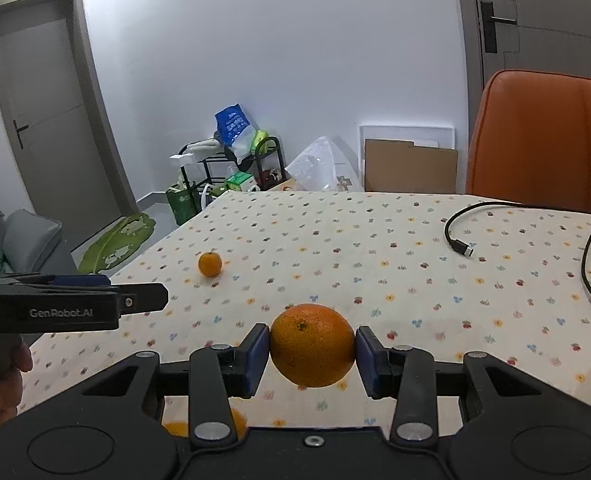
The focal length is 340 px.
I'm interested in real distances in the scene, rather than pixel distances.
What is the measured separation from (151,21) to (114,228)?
1.529 metres

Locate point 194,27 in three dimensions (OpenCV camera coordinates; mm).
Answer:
(-595, -1219, 1661)

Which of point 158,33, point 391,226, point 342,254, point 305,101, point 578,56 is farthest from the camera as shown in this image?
point 158,33

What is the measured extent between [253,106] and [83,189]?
1474 mm

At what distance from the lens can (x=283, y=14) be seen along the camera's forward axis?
1.412m

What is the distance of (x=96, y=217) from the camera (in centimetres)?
236.3

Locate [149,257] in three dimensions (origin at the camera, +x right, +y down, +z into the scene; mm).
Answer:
(-178, 20, 394)

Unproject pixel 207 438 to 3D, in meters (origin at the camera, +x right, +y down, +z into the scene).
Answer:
(-0.016, 0.036, 0.054)

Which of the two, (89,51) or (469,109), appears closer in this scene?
(469,109)

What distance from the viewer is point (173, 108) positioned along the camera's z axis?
2041mm

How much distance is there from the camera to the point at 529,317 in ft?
0.675

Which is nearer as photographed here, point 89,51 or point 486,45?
point 486,45

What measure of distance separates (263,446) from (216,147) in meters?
1.930

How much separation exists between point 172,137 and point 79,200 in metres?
0.871

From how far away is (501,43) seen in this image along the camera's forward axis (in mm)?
1034

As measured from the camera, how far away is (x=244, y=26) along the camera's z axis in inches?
60.37

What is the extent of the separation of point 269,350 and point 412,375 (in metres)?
0.064

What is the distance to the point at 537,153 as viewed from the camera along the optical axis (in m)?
0.379

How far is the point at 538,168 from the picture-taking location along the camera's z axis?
0.382 m

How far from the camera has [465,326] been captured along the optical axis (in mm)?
216

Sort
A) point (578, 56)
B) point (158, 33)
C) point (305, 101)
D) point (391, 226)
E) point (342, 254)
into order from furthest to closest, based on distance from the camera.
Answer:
1. point (158, 33)
2. point (305, 101)
3. point (578, 56)
4. point (391, 226)
5. point (342, 254)

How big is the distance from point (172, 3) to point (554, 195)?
2146mm

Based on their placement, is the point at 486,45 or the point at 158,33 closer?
the point at 486,45
